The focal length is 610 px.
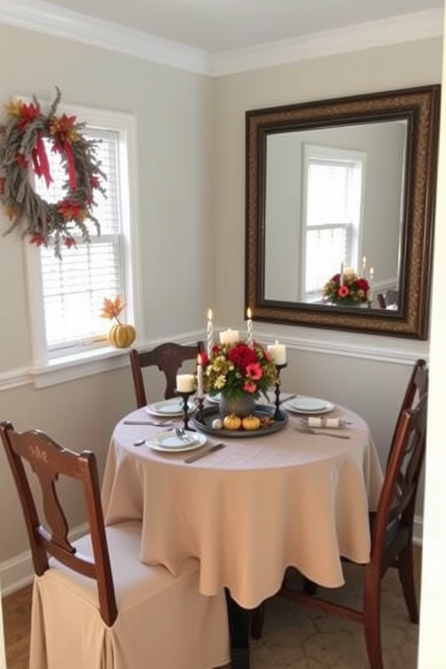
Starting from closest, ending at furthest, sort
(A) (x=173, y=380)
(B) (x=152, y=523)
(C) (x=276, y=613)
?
(B) (x=152, y=523) < (C) (x=276, y=613) < (A) (x=173, y=380)

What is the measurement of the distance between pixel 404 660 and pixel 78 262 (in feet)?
7.55

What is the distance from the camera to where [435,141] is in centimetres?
287

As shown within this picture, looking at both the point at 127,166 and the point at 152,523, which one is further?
the point at 127,166

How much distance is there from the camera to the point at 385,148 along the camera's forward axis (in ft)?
10.1

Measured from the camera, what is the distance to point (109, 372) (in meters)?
3.23

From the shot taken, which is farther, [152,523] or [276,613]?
[276,613]

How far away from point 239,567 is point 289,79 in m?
2.60

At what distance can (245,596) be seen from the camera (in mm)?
2010

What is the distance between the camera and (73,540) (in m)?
3.14

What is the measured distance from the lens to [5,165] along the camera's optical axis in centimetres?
258

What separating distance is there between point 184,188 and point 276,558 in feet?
7.48

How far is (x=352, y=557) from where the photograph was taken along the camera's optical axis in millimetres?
2193

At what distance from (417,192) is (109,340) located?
5.73 feet

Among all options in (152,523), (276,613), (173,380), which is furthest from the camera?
(173,380)

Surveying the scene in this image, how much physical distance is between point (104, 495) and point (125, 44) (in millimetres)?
2224

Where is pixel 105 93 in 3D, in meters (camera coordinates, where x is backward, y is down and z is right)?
(-3.04, -1.21, -0.59)

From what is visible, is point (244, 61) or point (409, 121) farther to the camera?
point (244, 61)

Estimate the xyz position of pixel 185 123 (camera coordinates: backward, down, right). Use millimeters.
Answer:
(-3549, -1238, -217)

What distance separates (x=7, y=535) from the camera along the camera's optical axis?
9.23 feet

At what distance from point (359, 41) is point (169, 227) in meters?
1.40

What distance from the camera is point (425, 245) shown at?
3.00m

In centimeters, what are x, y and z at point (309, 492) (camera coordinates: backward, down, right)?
(-208, 54, 30)
